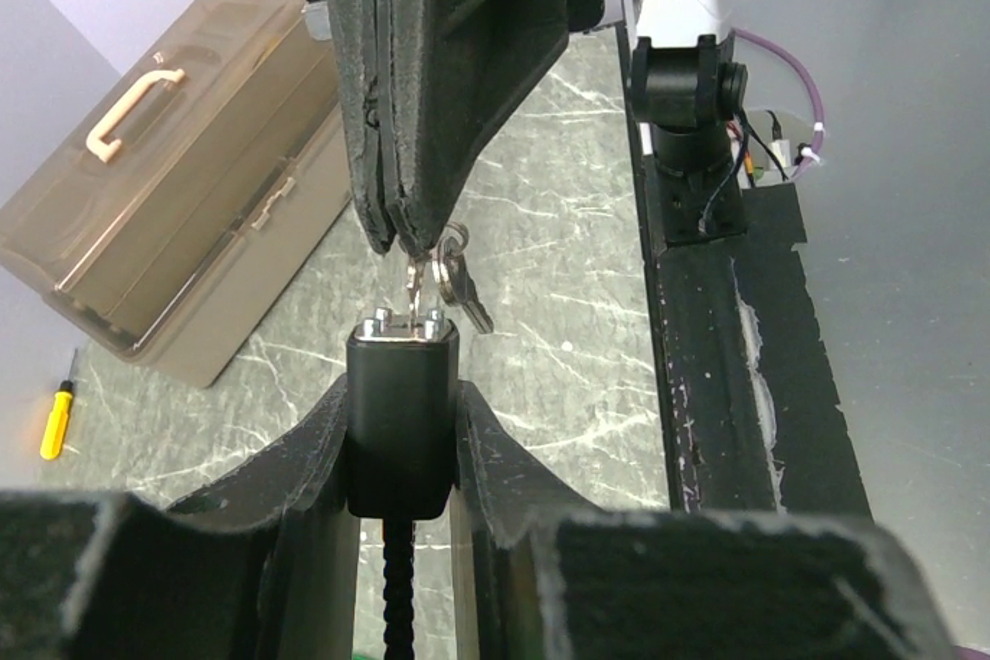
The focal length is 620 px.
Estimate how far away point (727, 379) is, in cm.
49.3
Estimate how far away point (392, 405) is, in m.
0.102
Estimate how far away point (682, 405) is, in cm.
49.6
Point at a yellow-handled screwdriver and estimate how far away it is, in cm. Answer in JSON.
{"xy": [61, 411], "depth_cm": 75.1}
